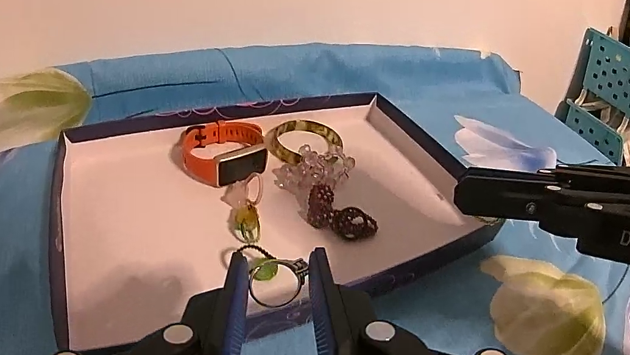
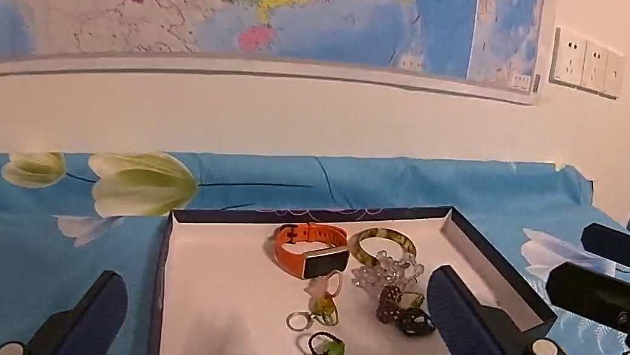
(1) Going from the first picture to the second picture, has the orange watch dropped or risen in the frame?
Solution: Dropped.
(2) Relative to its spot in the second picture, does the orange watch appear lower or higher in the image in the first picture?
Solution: Higher.
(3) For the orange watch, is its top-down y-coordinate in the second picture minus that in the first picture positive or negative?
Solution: Positive.
